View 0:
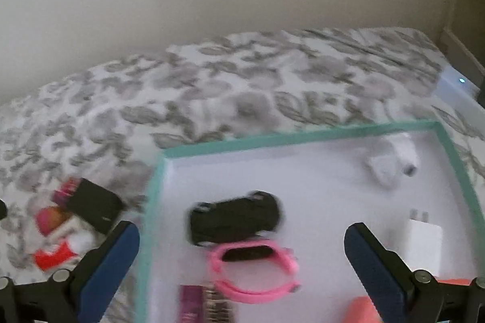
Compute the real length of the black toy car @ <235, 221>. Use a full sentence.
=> The span of the black toy car @ <235, 221> along its longest direction is 0.073 metres.
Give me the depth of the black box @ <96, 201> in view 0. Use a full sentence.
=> The distance from the camera to the black box @ <96, 201> in view 0 comes out to 0.211 metres.
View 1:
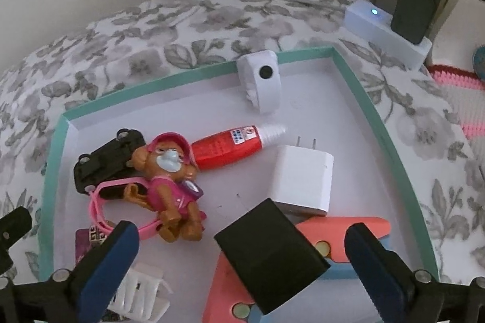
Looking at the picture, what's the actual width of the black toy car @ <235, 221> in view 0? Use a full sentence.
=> From the image, the width of the black toy car @ <235, 221> in view 0 is estimated at 0.034 metres.
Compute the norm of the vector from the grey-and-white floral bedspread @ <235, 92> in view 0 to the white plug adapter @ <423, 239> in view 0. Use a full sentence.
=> A string stretched from the grey-and-white floral bedspread @ <235, 92> in view 0 to the white plug adapter @ <423, 239> in view 0 would measure 0.258 metres.
